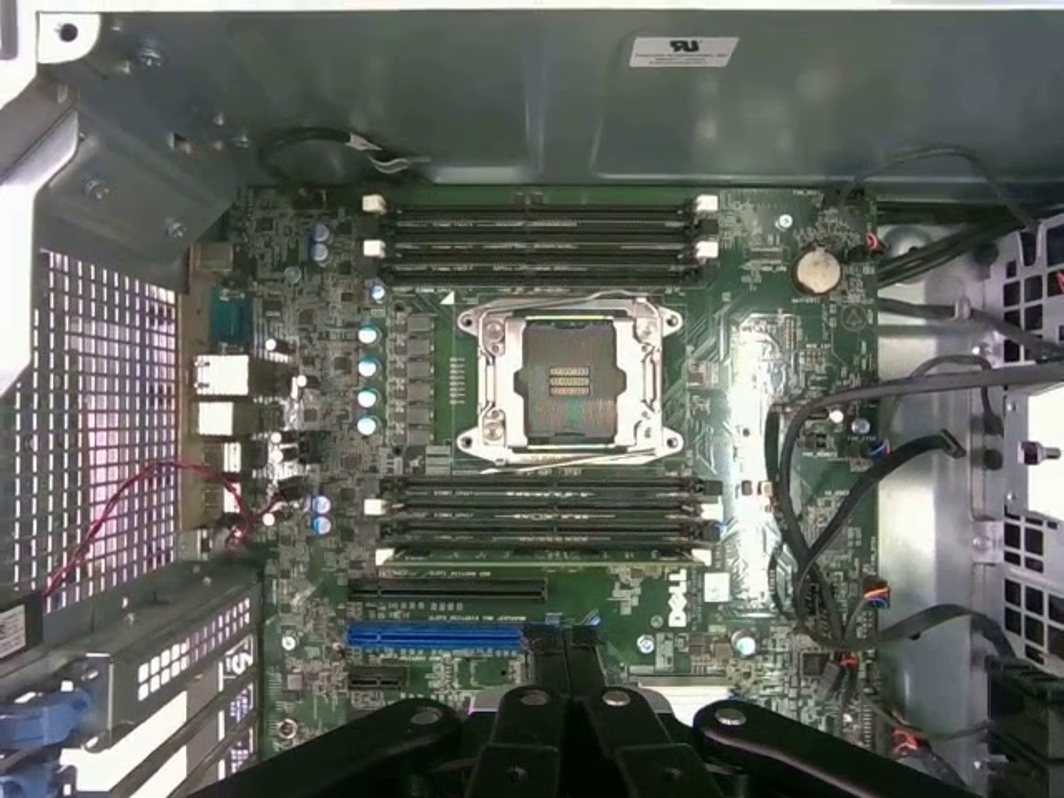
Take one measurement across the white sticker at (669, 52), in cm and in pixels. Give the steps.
True size: about 3.1 cm
Edge pixels: (630, 52), (733, 52)
Size in pixels = 733 - 630 = 103 px
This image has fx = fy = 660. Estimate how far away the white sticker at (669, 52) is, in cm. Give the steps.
Depth = focal length * true size / size in pixels = 660 * 3.1 / 103 = 19.9 cm
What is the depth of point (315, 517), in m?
0.31
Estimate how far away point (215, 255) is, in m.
0.28
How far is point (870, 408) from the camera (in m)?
0.30
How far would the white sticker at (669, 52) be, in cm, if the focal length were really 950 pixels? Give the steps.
Depth = focal length * true size / size in pixels = 950 * 3.1 / 103 = 28.6 cm
